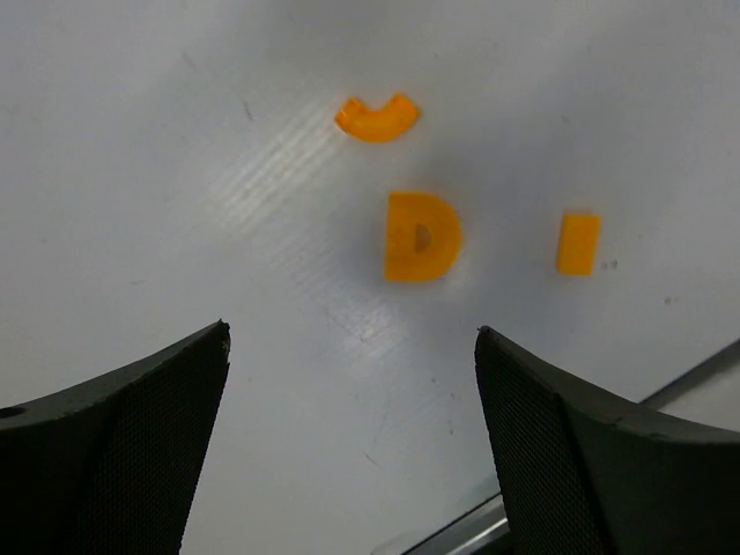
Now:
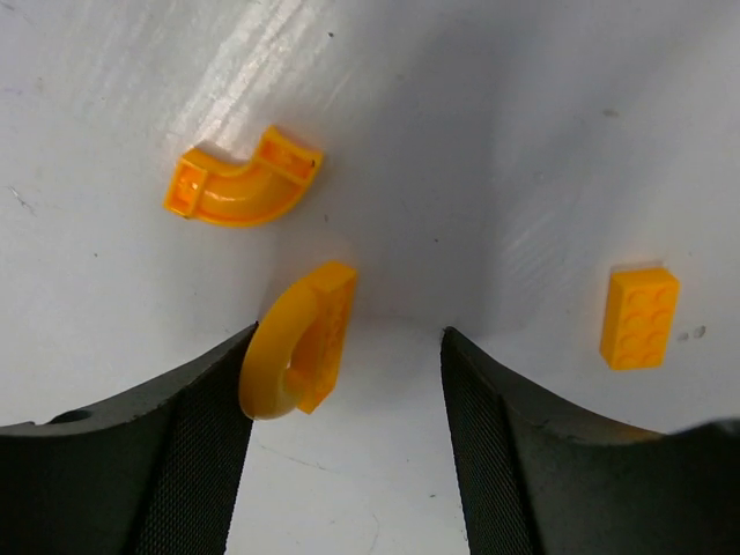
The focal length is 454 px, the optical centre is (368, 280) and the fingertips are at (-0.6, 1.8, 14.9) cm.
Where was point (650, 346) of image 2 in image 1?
[583, 261]
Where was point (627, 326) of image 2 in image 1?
[570, 245]
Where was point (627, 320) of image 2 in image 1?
[570, 241]
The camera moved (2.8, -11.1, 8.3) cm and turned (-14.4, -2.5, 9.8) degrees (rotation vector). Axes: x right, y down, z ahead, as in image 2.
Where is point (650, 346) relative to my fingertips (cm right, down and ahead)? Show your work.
Match in image 1: (583, 261)
Lens distortion: small
Corrected for the turn = (583, 261) rotated by (14.4, 2.5, -9.8) degrees = (603, 100)
Disparity in y = 100 - 346 = -246 px
Pixels from centre = 100 - 280 = -180 px
Depth = (focal length * move down - pixels from centre * move ahead) / disparity = (454 * (-11.1) - (-180) * 8.3) / (-246) = (-5039.4 - (-1494)) / (-246) = -3545.4 / (-246) = 14.4 cm
Right of the camera ≈ 9.1 cm
Down from the camera ≈ 2.1 cm
Offset = (right, down, depth) - fingertips = (9.1, 2.1, 14.4) - (-0.6, 1.8, 14.9) = (9.7, 0.3, -0.5) cm
Between the fingers? no
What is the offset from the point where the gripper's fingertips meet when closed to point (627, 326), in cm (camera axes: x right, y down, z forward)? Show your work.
Match in image 1: (570, 245)
Lens distortion: small
Corrected for the turn = (570, 245) rotated by (14.4, 2.5, -9.8) degrees = (588, 84)
Disparity in y = 84 - 326 = -242 px
Pixels from centre = 84 - 280 = -196 px
Depth = (focal length * move down - pixels from centre * move ahead) / disparity = (454 * (-11.1) - (-196) * 8.3) / (-242) = (-5039.4 - (-1626.8)) / (-242) = -3412.6 / (-242) = 14.1 cm
Right of the camera = (x - centre x) * depth / focal length = (627 - 368) * 14.1 / 454 = 8.0 cm
Down from the camera = (y - centre y) * depth / focal length = (326 - 280) * 14.1 / 454 = 1.4 cm
Offset = (right, down, depth) - fingertips = (8.0, 1.4, 14.1) - (-0.6, 1.8, 14.9) = (8.6, -0.4, -0.8) cm
Between the fingers? no
